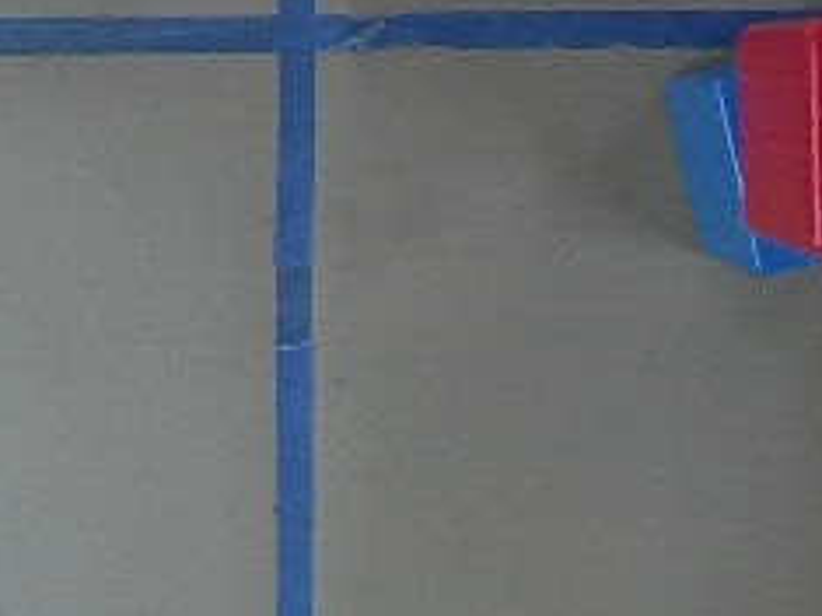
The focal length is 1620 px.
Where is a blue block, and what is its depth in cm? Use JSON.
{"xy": [701, 96], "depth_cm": 39.7}
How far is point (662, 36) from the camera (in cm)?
43.1
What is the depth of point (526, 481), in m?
0.45
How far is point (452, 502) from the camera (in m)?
0.45
